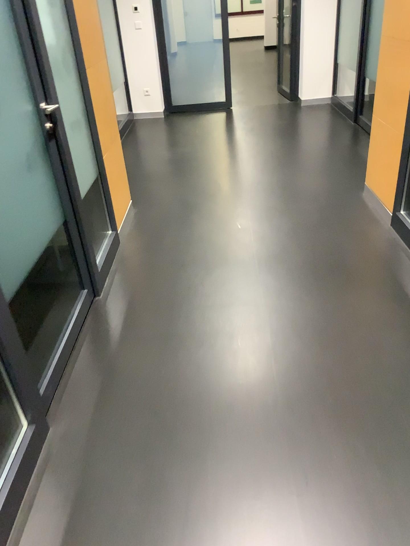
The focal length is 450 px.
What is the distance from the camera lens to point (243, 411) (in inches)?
68.0

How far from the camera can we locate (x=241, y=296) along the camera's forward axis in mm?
2389

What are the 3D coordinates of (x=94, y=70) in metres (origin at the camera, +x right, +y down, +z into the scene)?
(-0.66, -1.18, 2.71)

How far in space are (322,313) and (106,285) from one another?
1.21m

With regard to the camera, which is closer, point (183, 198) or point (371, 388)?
point (371, 388)

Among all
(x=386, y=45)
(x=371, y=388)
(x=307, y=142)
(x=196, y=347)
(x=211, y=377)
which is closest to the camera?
(x=371, y=388)

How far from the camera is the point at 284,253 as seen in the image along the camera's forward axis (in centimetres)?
275

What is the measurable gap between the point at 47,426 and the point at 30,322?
30.4 inches

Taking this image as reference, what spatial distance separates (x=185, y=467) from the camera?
154 cm

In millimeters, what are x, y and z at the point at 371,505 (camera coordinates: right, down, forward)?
(509, 726, 1377)

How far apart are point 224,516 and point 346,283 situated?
1411 mm

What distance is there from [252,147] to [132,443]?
142 inches

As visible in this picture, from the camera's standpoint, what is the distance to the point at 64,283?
267cm

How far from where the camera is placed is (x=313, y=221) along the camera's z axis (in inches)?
122

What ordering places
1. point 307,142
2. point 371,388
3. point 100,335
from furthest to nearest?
point 307,142, point 100,335, point 371,388

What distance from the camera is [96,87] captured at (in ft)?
9.30

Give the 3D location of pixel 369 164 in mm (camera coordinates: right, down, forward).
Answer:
(1179, -734, 3227)

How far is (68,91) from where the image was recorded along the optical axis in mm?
2309

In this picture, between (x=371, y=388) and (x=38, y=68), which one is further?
(x=38, y=68)

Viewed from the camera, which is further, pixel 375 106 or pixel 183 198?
pixel 183 198

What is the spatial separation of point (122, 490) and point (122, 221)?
207 cm

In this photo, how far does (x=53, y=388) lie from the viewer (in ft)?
5.97

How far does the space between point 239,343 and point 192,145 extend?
3309 millimetres
